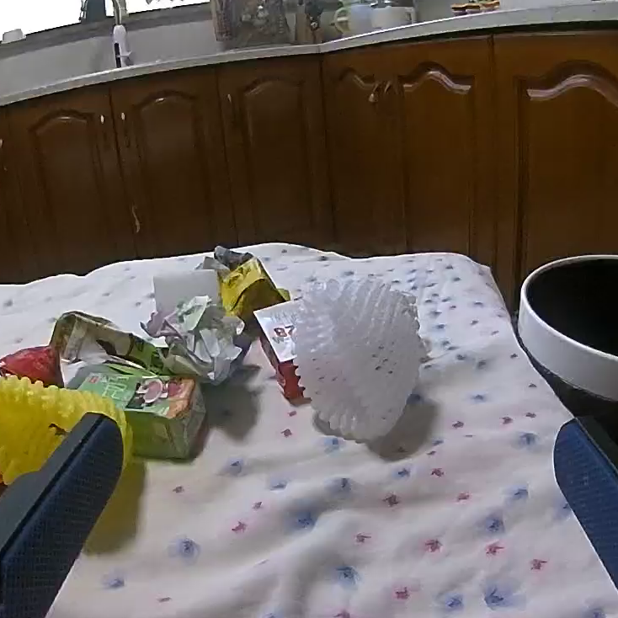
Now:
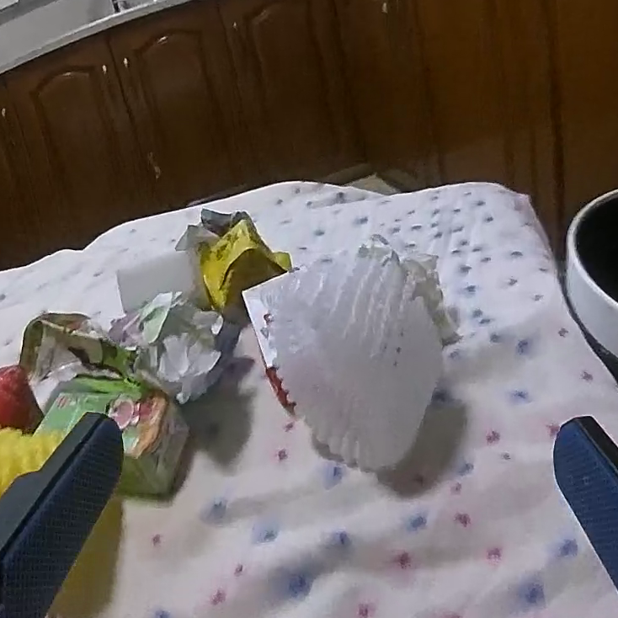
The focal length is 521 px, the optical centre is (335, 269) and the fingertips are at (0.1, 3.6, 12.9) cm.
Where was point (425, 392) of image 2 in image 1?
[405, 393]
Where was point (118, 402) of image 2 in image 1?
[148, 381]
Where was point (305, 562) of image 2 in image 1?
[313, 500]
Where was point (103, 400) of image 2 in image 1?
[133, 380]
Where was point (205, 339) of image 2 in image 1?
[230, 337]
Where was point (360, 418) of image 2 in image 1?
[359, 401]
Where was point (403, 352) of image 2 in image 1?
[394, 357]
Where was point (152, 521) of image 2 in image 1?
[174, 476]
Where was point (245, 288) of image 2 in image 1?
[256, 309]
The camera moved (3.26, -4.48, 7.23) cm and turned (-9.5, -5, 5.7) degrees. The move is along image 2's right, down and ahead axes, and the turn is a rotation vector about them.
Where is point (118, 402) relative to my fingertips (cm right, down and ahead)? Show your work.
Same point in image 1: (148, 381)
Lens distortion: large, but it has little effect on this depth
With the camera's turn undone = (148, 381) rotated by (9.5, 5, -5.7) degrees = (209, 306)
Disparity in y = 306 - 402 = -96 px
Pixels from centre = 306 - 269 = 37 px
Depth = (focal length * move down - pixels from centre * move ahead) / disparity = (521 * (-4.48) - 37 * 7.23) / (-96) = (-2334.08 - 267.51) / (-96) = -2601.59 / (-96) = 27.1 cm
Right of the camera ~ -12.3 cm
Down from the camera ~ 7.6 cm
From the fingertips = (right, down, depth) - fingertips = (-12.3, 7.6, 27.1) - (0.1, 3.6, 12.9) = (-12.4, 4.0, 14.2) cm
Is that point where the fingertips would close? no
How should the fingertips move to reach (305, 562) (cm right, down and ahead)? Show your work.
Same point in image 1: (313, 500)
Lens distortion: too large to triangulate
Depth ~ 18.9 cm
Right of the camera ~ -1.2 cm
Down from the camera ~ 12.0 cm
From the fingertips = (right, down, depth) - fingertips = (-1.2, 12.0, 18.9) - (0.1, 3.6, 12.9) = (-1.3, 8.4, 6.0) cm
Is that point where the fingertips would close? no
